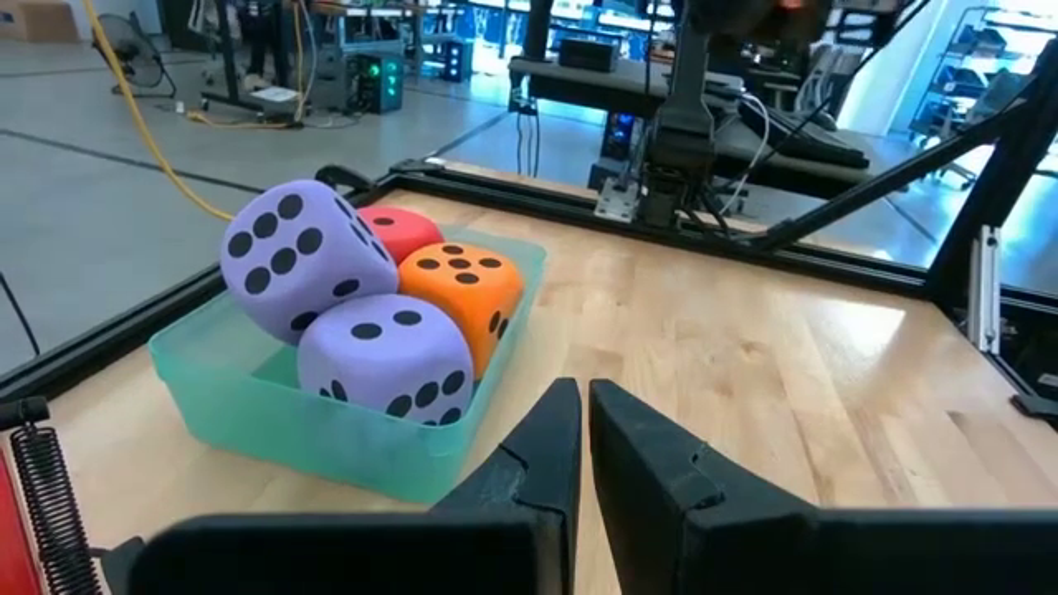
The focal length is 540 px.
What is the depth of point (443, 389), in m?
0.318
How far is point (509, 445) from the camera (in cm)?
7.5
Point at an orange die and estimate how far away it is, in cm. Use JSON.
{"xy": [465, 288], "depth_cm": 37.4}
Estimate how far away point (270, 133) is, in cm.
359.4
